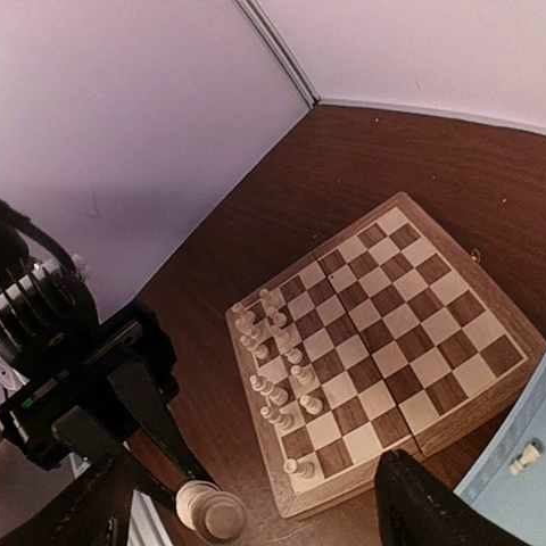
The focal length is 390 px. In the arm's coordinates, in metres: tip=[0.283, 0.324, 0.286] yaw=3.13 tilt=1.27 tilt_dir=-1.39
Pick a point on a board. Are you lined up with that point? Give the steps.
Board: pixel (418, 349)
Going straight down, the gripper lands at: (429, 526)
Gap right in the picture: about 0.030 m (as if seen from straight overhead; perspective puts the point's pixel left of the landing spot)
Gap up in the picture: about 0.158 m
Picture right, in the arm's axes = (cos(yaw), sin(yaw)) = (cos(3.13), sin(3.13)) = (-1.000, 0.012)
Picture up, in the arm's axes = (-sin(yaw), cos(yaw)) = (-0.012, -1.000)
Move = gap right * picture right + gap up * picture up = 0.030 * (-1.000, 0.012) + 0.158 * (-0.012, -1.000) = (-0.032, -0.158) m
Target = tip + move = (0.283, 0.324) + (-0.032, -0.158) = (0.251, 0.166) m
Length of the move = sqrt((-0.032)^2 + (-0.158)^2) = 0.161 m
Lined up (within 0.02 m)? 0.161 >= 0.02, so no
